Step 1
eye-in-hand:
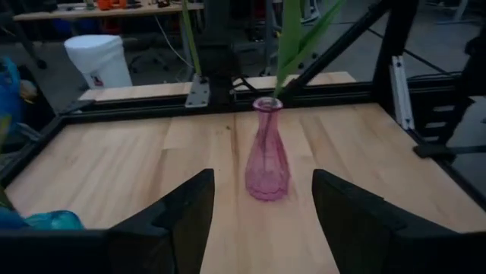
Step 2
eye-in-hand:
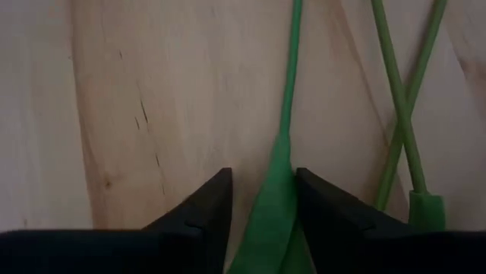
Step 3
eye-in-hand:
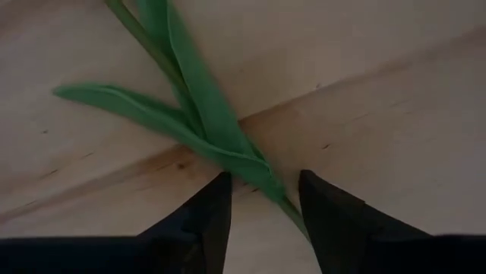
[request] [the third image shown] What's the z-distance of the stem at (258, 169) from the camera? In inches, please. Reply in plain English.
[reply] 4.1 inches or so.
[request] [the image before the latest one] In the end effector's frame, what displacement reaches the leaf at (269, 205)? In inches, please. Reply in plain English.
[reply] Should be 0.0 inches right, 0.1 inches down and 0.5 inches back.
